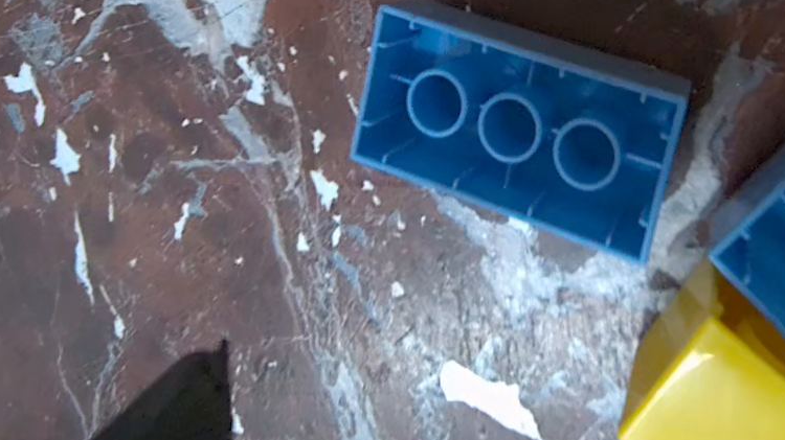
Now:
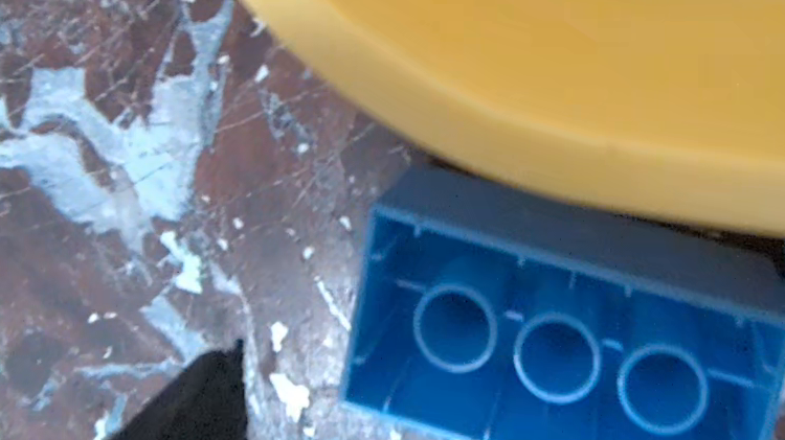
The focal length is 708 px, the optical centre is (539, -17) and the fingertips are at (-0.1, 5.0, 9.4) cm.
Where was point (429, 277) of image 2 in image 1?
[420, 66]
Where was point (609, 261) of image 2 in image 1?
[549, 53]
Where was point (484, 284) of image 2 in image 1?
[458, 70]
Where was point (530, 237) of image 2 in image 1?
[492, 35]
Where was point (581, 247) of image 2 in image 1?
[529, 45]
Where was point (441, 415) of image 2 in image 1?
[423, 170]
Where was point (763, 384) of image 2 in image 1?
[662, 153]
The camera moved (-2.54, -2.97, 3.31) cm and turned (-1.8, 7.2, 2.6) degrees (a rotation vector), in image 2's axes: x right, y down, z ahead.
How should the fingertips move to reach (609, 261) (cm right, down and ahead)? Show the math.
Match in image 1: (549, 53)
Lens distortion: small
With the camera's turn undone = (549, 53) rotated by (1.8, -7.2, -2.6) degrees = (462, 32)
Shift in y = 32 - 261 = -229 px
Pixels from centre = 32 - (-17) = 49 px
Depth = (focal length * move down - pixels from centre * move ahead) / shift = (708 * (-2.97) - 49 * 3.31) / (-229) = (-2102.76 - 162.19) / (-229) = -2264.95 / (-229) = 9.9 cm
Right of the camera ≈ 1.0 cm
Down from the camera ≈ 3.6 cm
Offset = (right, down, depth) - fingertips = (1.0, 3.6, 9.9) - (-0.1, 5.0, 9.4) = (1.1, -1.4, 0.5) cm
Between the fingers? maybe
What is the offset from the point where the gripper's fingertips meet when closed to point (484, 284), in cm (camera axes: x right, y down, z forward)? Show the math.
Match in image 1: (458, 70)
Lens distortion: small
With the camera's turn undone = (458, 70) rotated by (1.8, -7.2, -2.6) degrees = (370, 55)
Shift in y = 55 - 284 = -229 px
Pixels from centre = 55 - (-17) = 72 px
Depth = (focal length * move down - pixels from centre * move ahead) / shift = (708 * (-2.97) - 72 * 3.31) / (-229) = (-2102.76 - 238.32) / (-229) = -2341.08 / (-229) = 10.2 cm
Right of the camera ≈ -0.8 cm
Down from the camera ≈ 4.1 cm
Offset = (right, down, depth) - fingertips = (-0.8, 4.1, 10.2) - (-0.1, 5.0, 9.4) = (-0.7, -0.9, 0.8) cm
Between the fingers? maybe
